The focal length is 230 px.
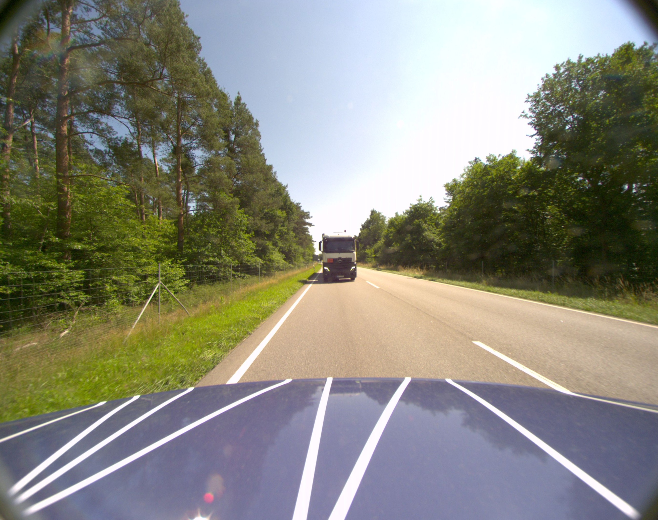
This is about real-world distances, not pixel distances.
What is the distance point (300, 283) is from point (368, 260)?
54220 mm

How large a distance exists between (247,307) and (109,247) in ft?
25.7

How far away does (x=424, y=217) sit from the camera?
33.3 m

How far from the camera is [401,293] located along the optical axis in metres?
10.8

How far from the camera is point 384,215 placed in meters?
79.8

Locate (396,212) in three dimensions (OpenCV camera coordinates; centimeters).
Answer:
(1370, -1017, 4743)

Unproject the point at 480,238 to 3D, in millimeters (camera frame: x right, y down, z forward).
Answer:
(12851, -2029, 19815)

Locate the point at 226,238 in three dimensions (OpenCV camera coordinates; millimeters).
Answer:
(-8556, -1988, 19064)

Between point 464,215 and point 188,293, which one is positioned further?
point 464,215

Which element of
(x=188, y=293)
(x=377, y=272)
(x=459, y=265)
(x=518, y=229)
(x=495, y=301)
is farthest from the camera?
(x=377, y=272)

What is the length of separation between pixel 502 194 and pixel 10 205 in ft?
80.4

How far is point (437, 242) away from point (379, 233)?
48619 millimetres

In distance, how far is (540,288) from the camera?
10393 millimetres

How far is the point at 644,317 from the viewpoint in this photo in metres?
5.74

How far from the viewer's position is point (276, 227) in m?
29.3

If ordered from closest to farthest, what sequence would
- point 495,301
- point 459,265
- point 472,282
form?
point 495,301 < point 472,282 < point 459,265

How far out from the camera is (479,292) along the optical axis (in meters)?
10.7

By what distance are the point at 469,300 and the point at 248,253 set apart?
2092 cm

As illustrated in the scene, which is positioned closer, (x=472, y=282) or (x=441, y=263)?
(x=472, y=282)

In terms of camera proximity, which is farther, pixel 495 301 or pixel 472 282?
pixel 472 282

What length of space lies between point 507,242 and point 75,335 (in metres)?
26.3

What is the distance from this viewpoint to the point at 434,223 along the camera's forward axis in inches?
1338

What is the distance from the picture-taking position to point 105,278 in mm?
10961
